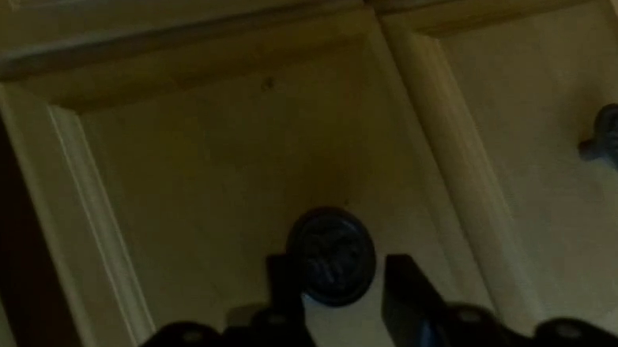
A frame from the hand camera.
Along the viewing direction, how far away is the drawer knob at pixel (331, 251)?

Roughly 17.5 centimetres.

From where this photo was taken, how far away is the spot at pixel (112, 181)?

The depth is 17.2 centimetres.

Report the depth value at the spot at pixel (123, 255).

It's roughly 17.0 centimetres from the lens.

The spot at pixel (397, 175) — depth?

I'd estimate 22.4 centimetres.

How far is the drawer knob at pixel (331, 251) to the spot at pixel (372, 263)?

Approximately 1.3 centimetres.

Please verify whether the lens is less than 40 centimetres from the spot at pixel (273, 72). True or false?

true

